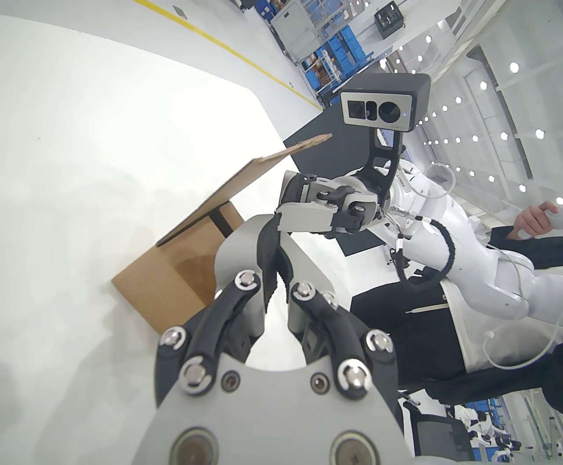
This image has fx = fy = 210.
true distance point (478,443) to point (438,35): 8951 mm
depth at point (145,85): 264 mm
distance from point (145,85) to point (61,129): 142 mm
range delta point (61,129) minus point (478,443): -2710 mm
